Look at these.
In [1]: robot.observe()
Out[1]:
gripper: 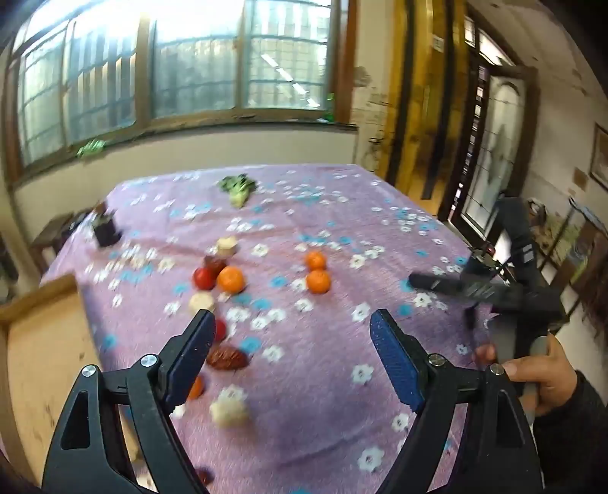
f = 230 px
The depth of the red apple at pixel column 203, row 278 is 29 cm.
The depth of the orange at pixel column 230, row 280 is 29 cm.
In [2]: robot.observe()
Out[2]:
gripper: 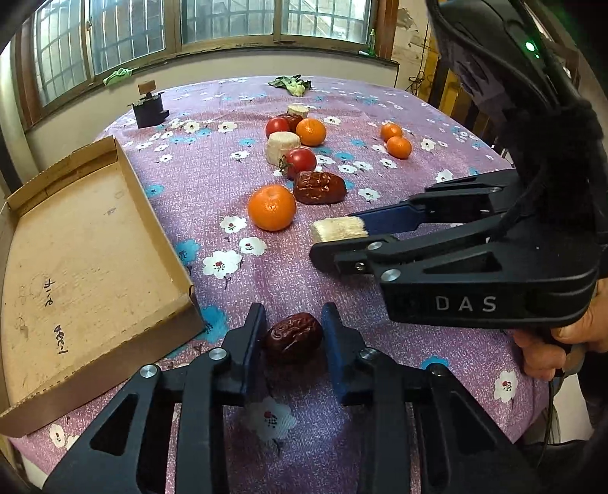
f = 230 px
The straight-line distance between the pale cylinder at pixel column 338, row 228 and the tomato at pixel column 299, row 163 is 9 cm.
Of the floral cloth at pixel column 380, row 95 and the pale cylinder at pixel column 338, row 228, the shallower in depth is the pale cylinder.
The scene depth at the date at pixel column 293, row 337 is 10 cm.
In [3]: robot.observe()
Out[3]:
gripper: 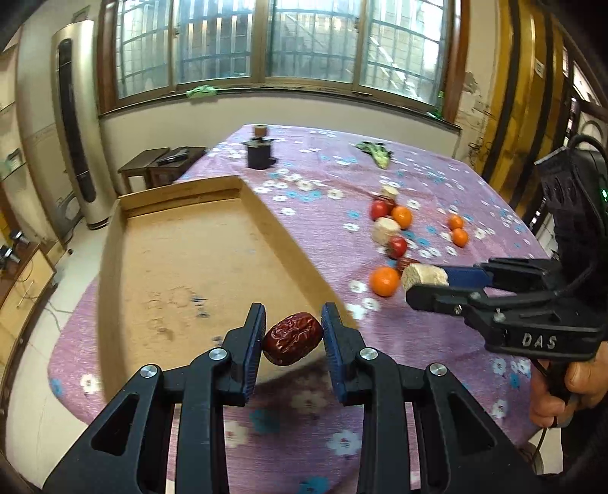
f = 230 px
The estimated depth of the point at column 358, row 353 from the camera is 8 cm.
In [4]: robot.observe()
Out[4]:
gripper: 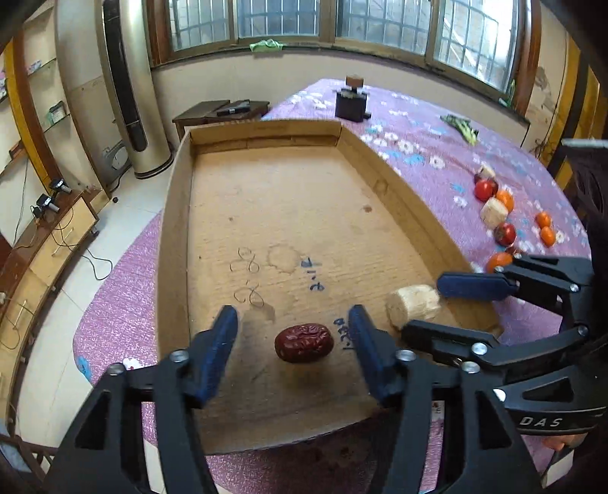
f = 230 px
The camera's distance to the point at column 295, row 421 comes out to 10 cm.
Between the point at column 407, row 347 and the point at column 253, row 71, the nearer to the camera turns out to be the point at column 407, row 347.
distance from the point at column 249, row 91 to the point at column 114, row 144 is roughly 124 cm
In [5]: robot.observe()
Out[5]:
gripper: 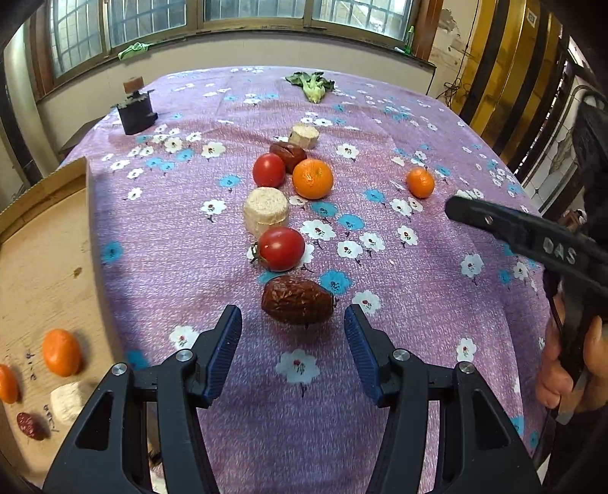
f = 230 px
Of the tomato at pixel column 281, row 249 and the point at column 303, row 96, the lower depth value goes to the tomato at pixel column 281, row 249.
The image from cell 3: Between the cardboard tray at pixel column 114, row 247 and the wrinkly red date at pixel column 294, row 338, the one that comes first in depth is the wrinkly red date.
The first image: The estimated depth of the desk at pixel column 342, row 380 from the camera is 21 cm.
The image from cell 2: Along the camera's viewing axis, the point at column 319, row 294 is 14 cm out.
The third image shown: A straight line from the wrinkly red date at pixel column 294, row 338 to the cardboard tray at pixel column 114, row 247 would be 25 cm long.
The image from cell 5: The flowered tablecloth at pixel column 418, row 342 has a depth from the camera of 14 cm.
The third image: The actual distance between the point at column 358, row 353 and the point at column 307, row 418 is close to 11 cm.
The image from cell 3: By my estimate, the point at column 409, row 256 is 30 cm from the camera.
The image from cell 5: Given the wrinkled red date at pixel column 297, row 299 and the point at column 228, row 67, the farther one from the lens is the point at column 228, row 67.
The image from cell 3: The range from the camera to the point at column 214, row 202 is 35 cm.
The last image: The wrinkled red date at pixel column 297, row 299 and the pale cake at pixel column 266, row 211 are 6 cm apart.
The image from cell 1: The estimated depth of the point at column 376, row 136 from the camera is 145 cm.
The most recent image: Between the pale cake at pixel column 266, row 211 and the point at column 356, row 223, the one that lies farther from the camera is the point at column 356, row 223.
